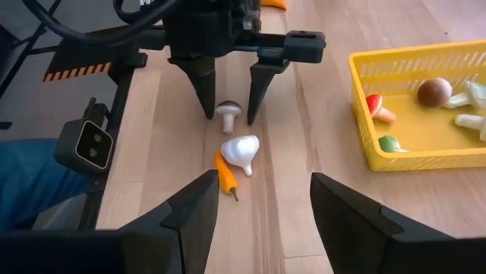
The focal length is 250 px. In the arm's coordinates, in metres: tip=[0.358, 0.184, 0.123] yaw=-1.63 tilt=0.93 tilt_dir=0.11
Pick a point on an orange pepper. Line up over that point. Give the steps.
Orange pepper: pixel (228, 183)
Where the gripper would land: (289, 236)
Error right in the image ≈ -0.052 m
Error up in the image ≈ 0.046 m
Image right, in the arm's axes = (cos(yaw), sin(yaw)) = (cos(-1.63), sin(-1.63)) = (-0.059, -0.998)
Image up, in the arm's axes = (-sin(yaw), cos(yaw)) = (0.998, -0.059)
Move = error right × image right + error up × image up = -0.052 × (-0.059, -0.998) + 0.046 × (0.998, -0.059) = (0.049, 0.049) m
Target = tip + move = (0.358, 0.184) + (0.049, 0.049) = (0.407, 0.233) m
Length of the move = √(0.049² + 0.049²) = 0.069 m
Already lined up (within 0.02 m)? 0.069 ≥ 0.02, so no
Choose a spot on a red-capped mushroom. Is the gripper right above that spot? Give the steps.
Red-capped mushroom: pixel (378, 113)
Where the gripper would land: (289, 236)
Error right in the image ≈ 0.100 m
Error up in the image ≈ 0.109 m
Image right, in the arm's axes = (cos(yaw), sin(yaw)) = (cos(-1.63), sin(-1.63)) = (-0.059, -0.998)
Image up, in the arm's axes = (-sin(yaw), cos(yaw)) = (0.998, -0.059)
Move = error right × image right + error up × image up = 0.100 × (-0.059, -0.998) + 0.109 × (0.998, -0.059) = (0.103, -0.106) m
Target = tip + move = (0.358, 0.184) + (0.103, -0.106) = (0.461, 0.078) m
Length of the move = √(0.103² + (-0.106)²) = 0.148 m
Lined up (within 0.02 m)? 0.148 ≥ 0.02, so no
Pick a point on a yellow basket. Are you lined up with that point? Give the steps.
Yellow basket: pixel (390, 71)
Where the gripper would land: (289, 236)
Error right in the image ≈ 0.118 m
Error up in the image ≈ 0.146 m
Image right, in the arm's axes = (cos(yaw), sin(yaw)) = (cos(-1.63), sin(-1.63)) = (-0.059, -0.998)
Image up, in the arm's axes = (-sin(yaw), cos(yaw)) = (0.998, -0.059)
Move = error right × image right + error up × image up = 0.118 × (-0.059, -0.998) + 0.146 × (0.998, -0.059) = (0.139, -0.126) m
Target = tip + move = (0.358, 0.184) + (0.139, -0.126) = (0.497, 0.058) m
Length of the move = √(0.139² + (-0.126)²) = 0.188 m
Lined up (within 0.02 m)? 0.188 ≥ 0.02, so no
